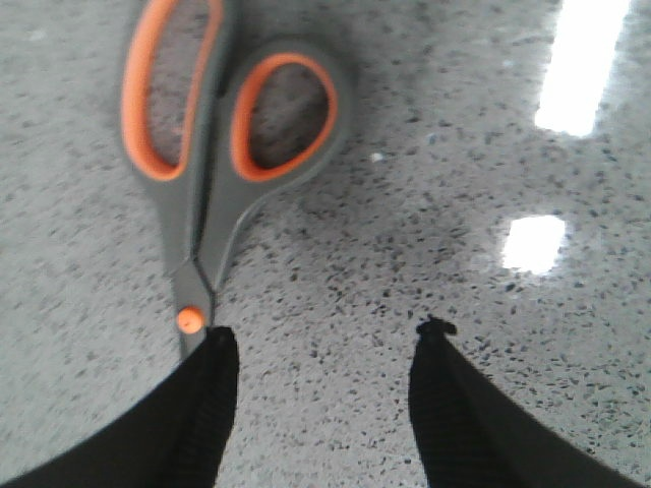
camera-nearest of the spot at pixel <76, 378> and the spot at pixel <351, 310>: the spot at pixel <351, 310>
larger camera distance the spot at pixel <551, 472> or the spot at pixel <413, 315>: the spot at pixel <413, 315>
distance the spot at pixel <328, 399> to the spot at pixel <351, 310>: 41 mm
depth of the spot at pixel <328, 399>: 198 mm
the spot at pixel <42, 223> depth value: 204 mm
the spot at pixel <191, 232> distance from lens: 183 mm
